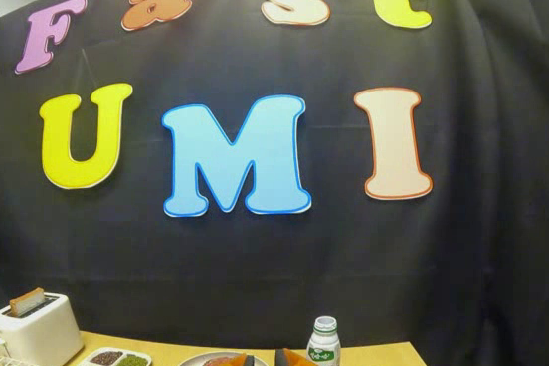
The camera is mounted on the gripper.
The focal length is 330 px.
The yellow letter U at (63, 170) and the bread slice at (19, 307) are 42.1 centimeters apart.
